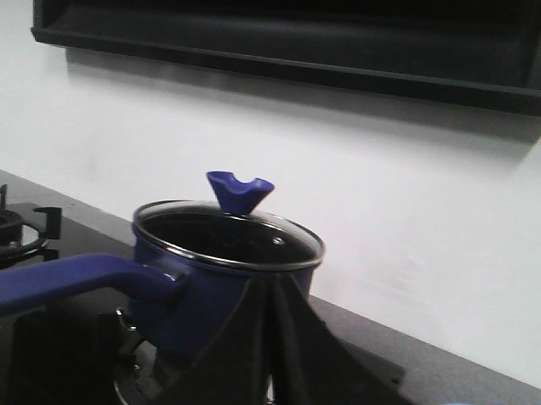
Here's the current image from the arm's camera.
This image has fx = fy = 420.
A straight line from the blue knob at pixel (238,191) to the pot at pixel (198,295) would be 9.4 centimeters long.
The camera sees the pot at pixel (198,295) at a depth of 30.0 centimeters.
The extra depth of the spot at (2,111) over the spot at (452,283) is 43.7 centimeters.
